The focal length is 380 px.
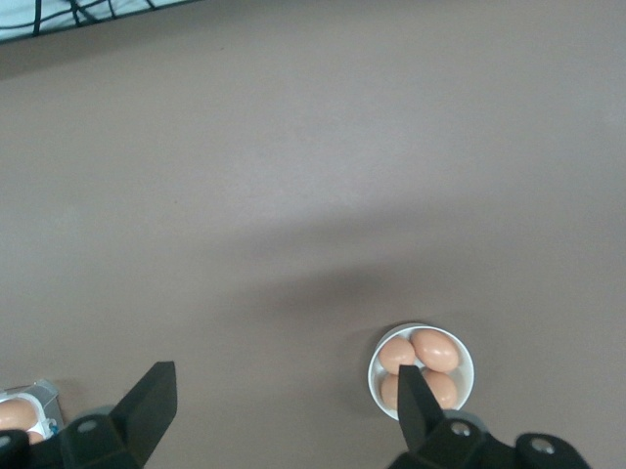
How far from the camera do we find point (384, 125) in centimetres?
44.6

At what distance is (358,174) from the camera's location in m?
0.45

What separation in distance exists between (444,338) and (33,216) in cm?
52.1

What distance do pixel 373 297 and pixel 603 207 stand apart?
0.29m

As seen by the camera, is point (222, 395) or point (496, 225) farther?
point (222, 395)

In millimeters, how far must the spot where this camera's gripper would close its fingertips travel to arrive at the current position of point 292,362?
331

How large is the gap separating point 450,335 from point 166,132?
16.05 inches

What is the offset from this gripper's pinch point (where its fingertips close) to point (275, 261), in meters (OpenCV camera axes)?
(-0.038, -0.029, 0.303)

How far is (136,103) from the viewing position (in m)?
0.45

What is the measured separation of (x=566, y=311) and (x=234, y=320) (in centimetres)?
41.2

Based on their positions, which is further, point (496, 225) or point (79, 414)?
point (79, 414)

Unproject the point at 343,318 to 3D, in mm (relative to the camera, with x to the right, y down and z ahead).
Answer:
(35, 102, 471)

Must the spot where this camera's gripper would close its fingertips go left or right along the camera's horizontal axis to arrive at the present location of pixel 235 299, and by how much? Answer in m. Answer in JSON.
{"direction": "left", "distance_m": 0.089}

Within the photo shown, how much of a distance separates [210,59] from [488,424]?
569mm

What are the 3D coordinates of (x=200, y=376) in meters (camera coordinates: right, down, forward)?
(-0.149, 0.181, 0.485)

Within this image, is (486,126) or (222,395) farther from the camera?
(222,395)

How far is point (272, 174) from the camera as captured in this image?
1.495ft

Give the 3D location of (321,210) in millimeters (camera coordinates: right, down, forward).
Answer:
(7, -31, 458)

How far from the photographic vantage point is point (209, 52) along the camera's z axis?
444 millimetres

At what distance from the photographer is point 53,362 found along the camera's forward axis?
0.49 m

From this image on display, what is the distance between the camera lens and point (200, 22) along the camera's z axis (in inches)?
17.35

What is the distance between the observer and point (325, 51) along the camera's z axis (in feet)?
1.44

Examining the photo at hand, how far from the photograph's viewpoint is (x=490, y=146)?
17.49 inches

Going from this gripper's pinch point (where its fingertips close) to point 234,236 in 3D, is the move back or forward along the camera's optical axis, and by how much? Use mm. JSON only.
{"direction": "forward", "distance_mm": 301}

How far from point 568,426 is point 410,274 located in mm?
284
